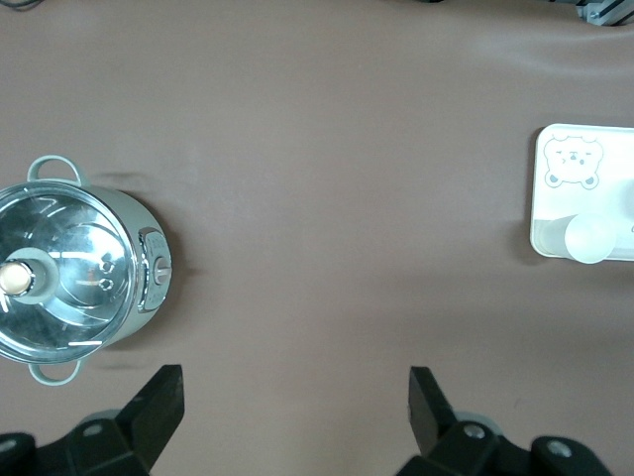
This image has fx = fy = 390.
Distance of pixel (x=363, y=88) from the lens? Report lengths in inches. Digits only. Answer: 25.0
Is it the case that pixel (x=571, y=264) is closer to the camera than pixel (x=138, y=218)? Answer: No
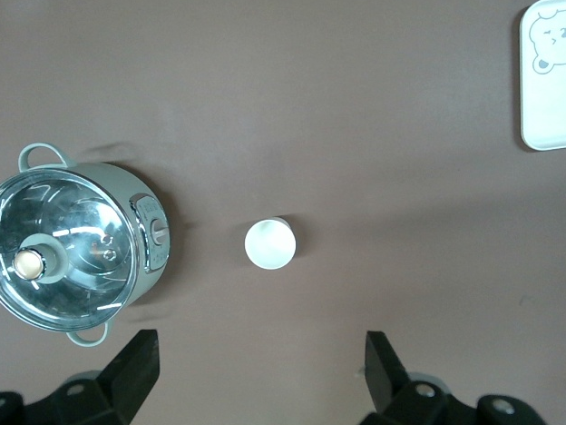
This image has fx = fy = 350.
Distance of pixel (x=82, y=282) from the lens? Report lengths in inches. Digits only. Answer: 22.6
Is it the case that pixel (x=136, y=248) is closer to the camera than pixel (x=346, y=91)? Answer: Yes
